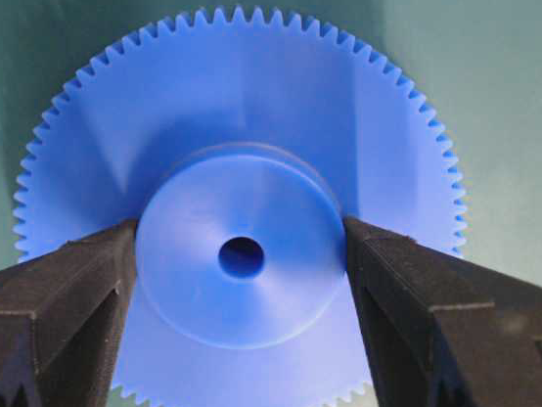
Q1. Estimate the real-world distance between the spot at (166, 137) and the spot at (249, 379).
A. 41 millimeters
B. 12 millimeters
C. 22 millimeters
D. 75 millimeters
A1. D

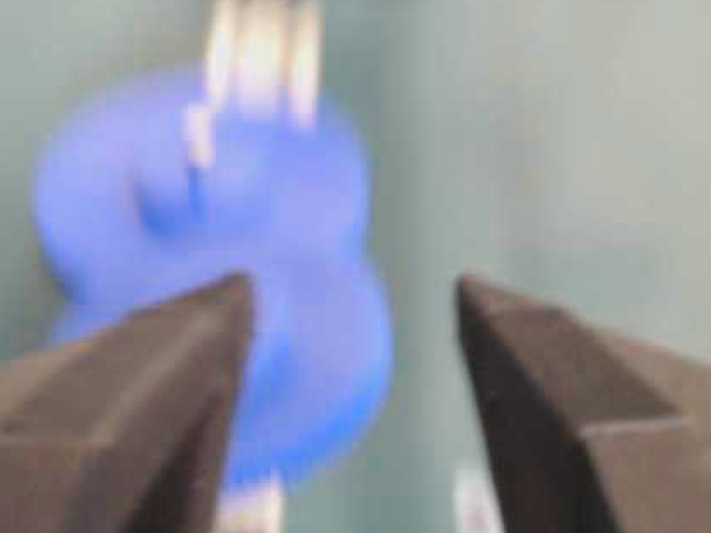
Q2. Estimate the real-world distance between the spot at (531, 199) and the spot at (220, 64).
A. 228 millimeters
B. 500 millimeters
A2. A

